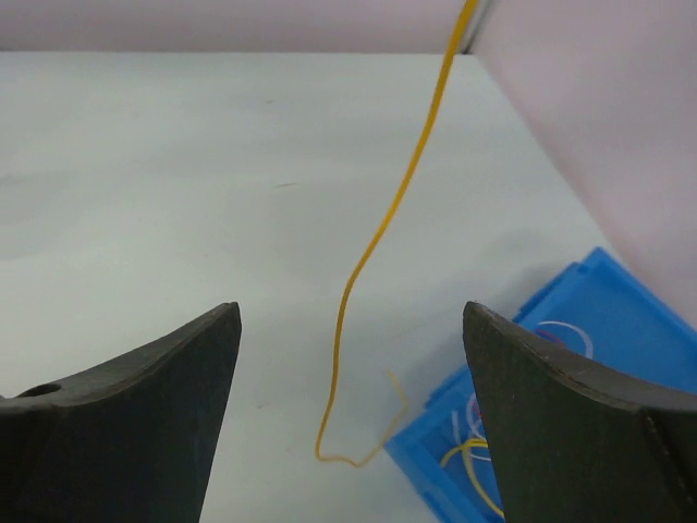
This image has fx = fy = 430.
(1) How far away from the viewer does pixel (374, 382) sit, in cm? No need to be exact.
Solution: 38
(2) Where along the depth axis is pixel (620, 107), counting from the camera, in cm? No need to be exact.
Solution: 51
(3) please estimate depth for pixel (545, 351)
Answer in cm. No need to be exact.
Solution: 10
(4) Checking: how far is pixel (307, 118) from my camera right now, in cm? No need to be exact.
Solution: 54
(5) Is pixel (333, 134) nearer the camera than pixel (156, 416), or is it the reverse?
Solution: pixel (156, 416)
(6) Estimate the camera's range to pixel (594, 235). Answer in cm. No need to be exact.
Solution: 54
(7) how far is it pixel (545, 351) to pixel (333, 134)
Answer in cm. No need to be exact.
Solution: 48
